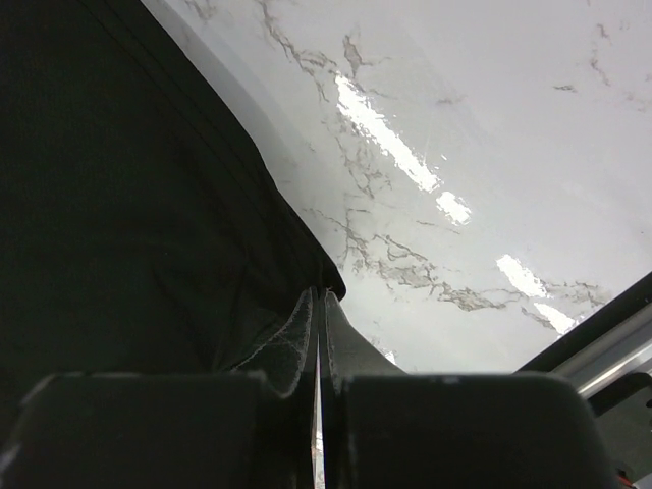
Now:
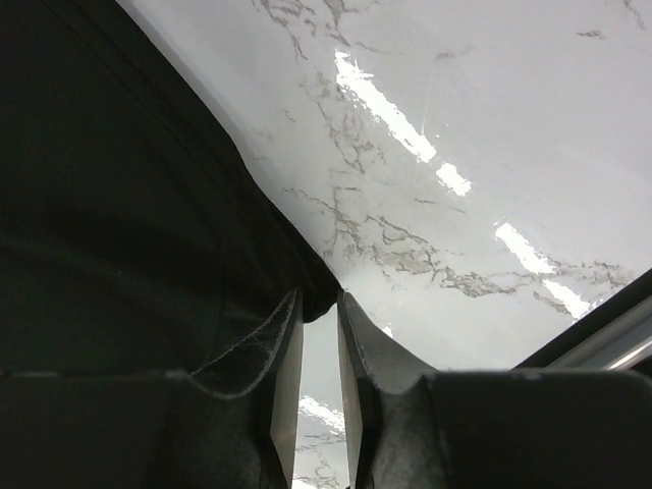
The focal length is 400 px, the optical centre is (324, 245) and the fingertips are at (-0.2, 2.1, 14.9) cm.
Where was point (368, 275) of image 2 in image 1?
[374, 287]
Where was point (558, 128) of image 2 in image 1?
[541, 165]
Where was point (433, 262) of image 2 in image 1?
[432, 277]
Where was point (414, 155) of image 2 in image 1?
[416, 183]
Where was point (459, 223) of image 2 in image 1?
[455, 243]
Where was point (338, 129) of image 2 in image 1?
[352, 160]
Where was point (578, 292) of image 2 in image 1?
[561, 310]
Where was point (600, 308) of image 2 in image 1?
[582, 324]
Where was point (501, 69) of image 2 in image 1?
[492, 114]
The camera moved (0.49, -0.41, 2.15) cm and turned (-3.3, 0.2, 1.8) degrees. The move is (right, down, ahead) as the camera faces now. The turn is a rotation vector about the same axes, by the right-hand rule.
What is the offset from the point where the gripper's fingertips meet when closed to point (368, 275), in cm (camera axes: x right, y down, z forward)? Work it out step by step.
In image 1: (374, 287)
Lens distortion: small
Without the rotation = (374, 287) rotated by (3.3, -0.2, -1.8) degrees = (373, 262)
Disparity in y = 262 - 275 = -13 px
Pixels from centre = 262 - 245 = 17 px
Depth = (focal length × move down - pixels from centre × move ahead) / disparity = (400 × (-0.41) - 17 × 2.15) / (-13) = (-164 - 36.55) / (-13) = -200.55 / (-13) = 15.4 cm
Right of the camera = (x - centre x) × depth / focal length = (368 - 324) × 15.4 / 400 = 1.7 cm
Down from the camera = (y - centre y) × depth / focal length = (275 - 245) × 15.4 / 400 = 1.2 cm
Offset = (right, down, depth) - fingertips = (1.7, 1.2, 15.4) - (-0.2, 2.1, 14.9) = (1.9, -0.9, 0.5) cm
If I closed now, would that point be between the fingertips? maybe
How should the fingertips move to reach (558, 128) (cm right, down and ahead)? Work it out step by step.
In image 1: (541, 165)
Lens distortion: small
Without the rotation = (541, 165) rotated by (3.3, -0.2, -1.8) degrees = (539, 134)
Disparity in x = 539 - 558 = -19 px
Pixels from centre = 539 - 324 = 215 px
Depth = (focal length × move right - pixels from centre × move ahead) / disparity = (400 × 0.49 - 215 × 2.15) / (-19) = (196 - 462.25) / (-19) = -266.25 / (-19) = 14.0 cm
Right of the camera = (x - centre x) × depth / focal length = (558 - 324) × 14.0 / 400 = 8.2 cm
Down from the camera = (y - centre y) × depth / focal length = (128 - 245) × 14.0 / 400 = -4.1 cm
Offset = (right, down, depth) - fingertips = (8.2, -4.1, 14.0) - (-0.2, 2.1, 14.9) = (8.4, -6.2, -0.9) cm
If I closed now, would that point be between the fingertips? no
